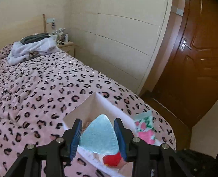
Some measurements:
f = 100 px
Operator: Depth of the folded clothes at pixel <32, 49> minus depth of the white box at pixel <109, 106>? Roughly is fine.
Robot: 0.43 meters farther.
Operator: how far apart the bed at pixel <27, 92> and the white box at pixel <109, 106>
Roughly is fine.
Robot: They're about 0.45 meters apart.
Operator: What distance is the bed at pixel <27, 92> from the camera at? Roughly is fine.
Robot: The depth is 0.39 meters.
